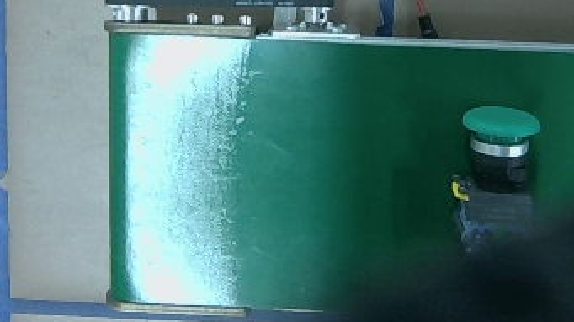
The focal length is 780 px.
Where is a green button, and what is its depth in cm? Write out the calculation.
Pixel: (495, 123)
Endpoints: (463, 124), (539, 124)
Size in the image = 539 - 463 = 76 px
Physical size: about 3.9 cm
Distance from the camera = focal length * physical size / size in the image = 780 * 3.9 / 76 = 40.0 cm
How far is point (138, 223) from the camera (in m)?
0.42
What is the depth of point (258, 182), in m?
0.42
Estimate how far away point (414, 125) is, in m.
0.41
